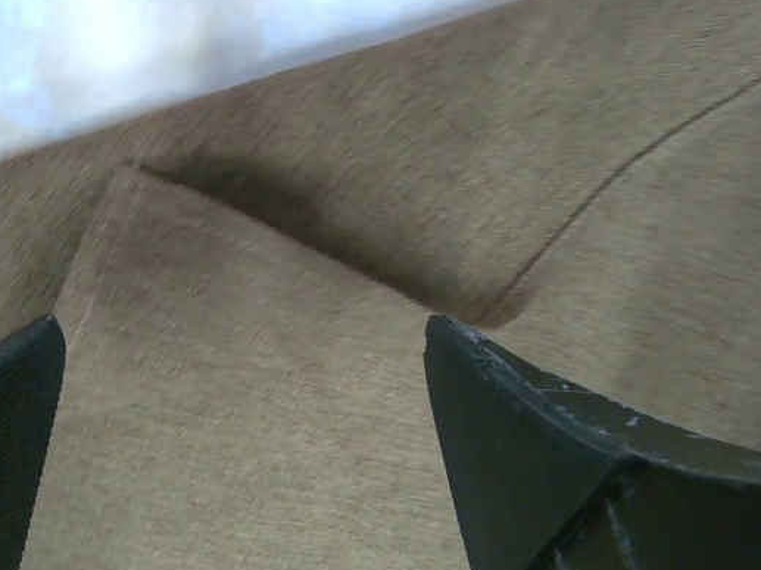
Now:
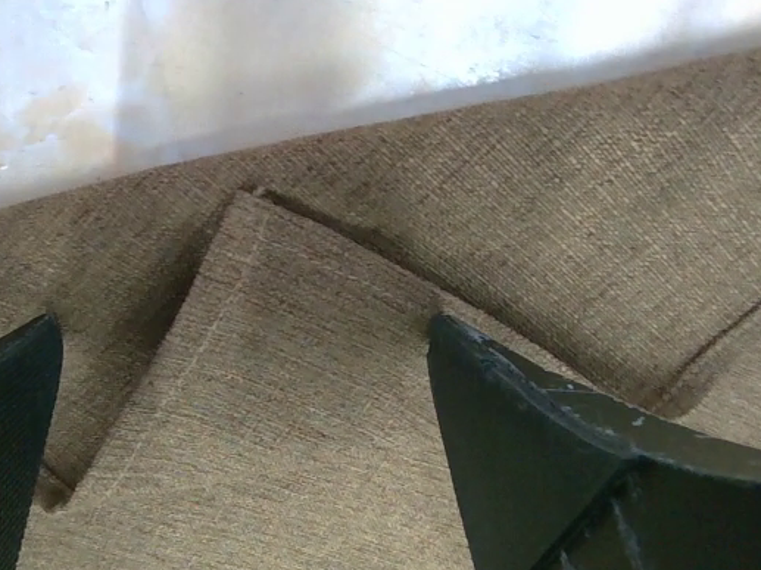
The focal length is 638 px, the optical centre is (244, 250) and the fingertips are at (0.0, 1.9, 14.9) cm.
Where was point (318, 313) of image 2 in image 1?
[191, 265]
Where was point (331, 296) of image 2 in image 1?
[201, 250]
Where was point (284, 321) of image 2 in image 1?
[163, 273]
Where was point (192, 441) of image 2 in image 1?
[99, 379]
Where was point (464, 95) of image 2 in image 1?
[283, 60]
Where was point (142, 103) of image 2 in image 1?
[30, 93]
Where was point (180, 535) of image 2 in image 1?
[115, 465]
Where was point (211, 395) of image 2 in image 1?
[110, 344]
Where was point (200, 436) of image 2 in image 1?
[106, 376]
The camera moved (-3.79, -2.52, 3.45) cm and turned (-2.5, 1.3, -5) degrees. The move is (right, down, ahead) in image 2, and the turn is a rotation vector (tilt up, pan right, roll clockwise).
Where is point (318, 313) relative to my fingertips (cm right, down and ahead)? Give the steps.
Same point in image 1: (191, 265)
Lens distortion: small
With the camera's turn undone = (191, 265) rotated by (2.5, -1.3, 5) degrees = (177, 232)
Disparity in x = 177 - 318 = -141 px
Pixels from centre = 177 - 244 = -67 px
Depth = (focal length * move right - pixels from centre * move ahead) / disparity = (638 * (-3.79) - (-67) * 3.45) / (-141) = (-2418.02 - (-231.15)) / (-141) = -2186.87 / (-141) = 15.5 cm
Right of the camera = (x - centre x) * depth / focal length = (318 - 244) * 15.5 / 638 = 1.8 cm
Down from the camera = (y - centre y) * depth / focal length = (313 - 250) * 15.5 / 638 = 1.5 cm
From the fingertips = (right, down, depth) - fingertips = (1.8, 1.5, 15.5) - (0.0, 1.9, 14.9) = (1.8, -0.4, 0.6) cm
Would closing now pinch that exact spot? maybe
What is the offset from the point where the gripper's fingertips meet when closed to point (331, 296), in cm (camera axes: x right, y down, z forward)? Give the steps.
Same point in image 1: (201, 250)
Lens distortion: small
With the camera's turn undone = (201, 250) rotated by (2.5, -1.3, 5) degrees = (188, 218)
Disparity in x = 188 - 331 = -143 px
Pixels from centre = 188 - 244 = -56 px
Depth = (focal length * move right - pixels from centre * move ahead) / disparity = (638 * (-3.79) - (-56) * 3.45) / (-143) = (-2418.02 - (-193.2)) / (-143) = -2224.82 / (-143) = 15.6 cm
Right of the camera = (x - centre x) * depth / focal length = (331 - 244) * 15.6 / 638 = 2.1 cm
Down from the camera = (y - centre y) * depth / focal length = (296 - 250) * 15.6 / 638 = 1.1 cm
From the fingertips = (right, down, depth) - fingertips = (2.1, 1.1, 15.6) - (0.0, 1.9, 14.9) = (2.1, -0.8, 0.7) cm
Would closing now pinch that exact spot? maybe
